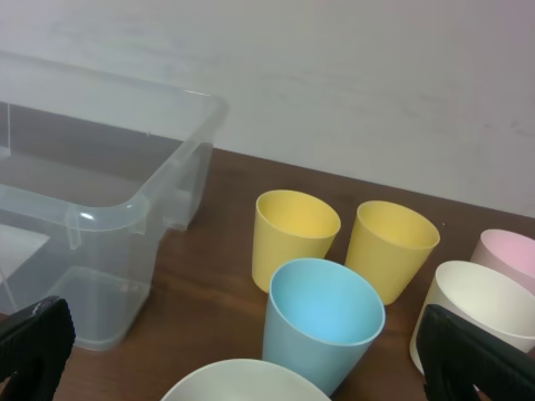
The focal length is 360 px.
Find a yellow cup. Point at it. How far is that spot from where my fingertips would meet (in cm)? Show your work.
Where the fingertips would meet: at (239, 331), depth ≈ 9.5 cm
Yellow cup: at (299, 223), depth ≈ 35.6 cm
Ahead = object depth - fingertip depth = 35.6 - 9.5 = 26.1 cm
Right of the fingertips ≈ 5.9 cm
Down from the fingertips ≈ -1.1 cm
Distance = √(ahead² + right² + down²) = √(26.1² + 5.9² + (-1.1)²) = 26.8 cm
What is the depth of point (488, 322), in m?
0.289
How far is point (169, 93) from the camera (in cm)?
39.8
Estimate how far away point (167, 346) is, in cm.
27.9
